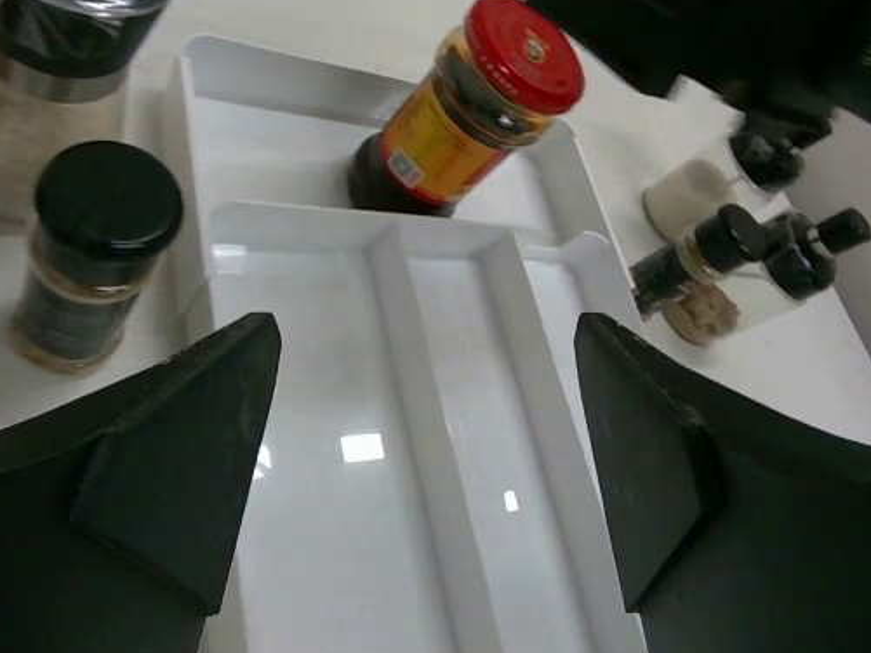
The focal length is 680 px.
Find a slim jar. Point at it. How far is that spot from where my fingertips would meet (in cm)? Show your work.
Where the fingertips would meet: at (424, 328), depth ≈ 14.9 cm
Slim jar: at (105, 198), depth ≈ 19.5 cm
Ahead = object depth - fingertip depth = 19.5 - 14.9 = 4.6 cm
Right of the fingertips ≈ -9.4 cm
Down from the fingertips ≈ -3.2 cm
Distance = √(ahead² + right² + down²) = √(4.6² + (-9.4)² + (-3.2)²) = 10.9 cm
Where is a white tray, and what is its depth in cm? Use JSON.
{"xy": [426, 525], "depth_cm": 31.3}
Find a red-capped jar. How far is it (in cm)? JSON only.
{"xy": [506, 73], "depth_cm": 29.2}
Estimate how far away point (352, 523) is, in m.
0.295
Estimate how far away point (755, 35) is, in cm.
21.1
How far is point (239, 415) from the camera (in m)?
0.122
